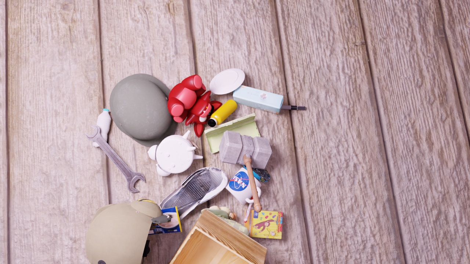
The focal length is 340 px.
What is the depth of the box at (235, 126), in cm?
117.6
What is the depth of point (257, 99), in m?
1.165
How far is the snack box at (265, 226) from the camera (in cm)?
115.2
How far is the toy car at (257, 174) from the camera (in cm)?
117.8
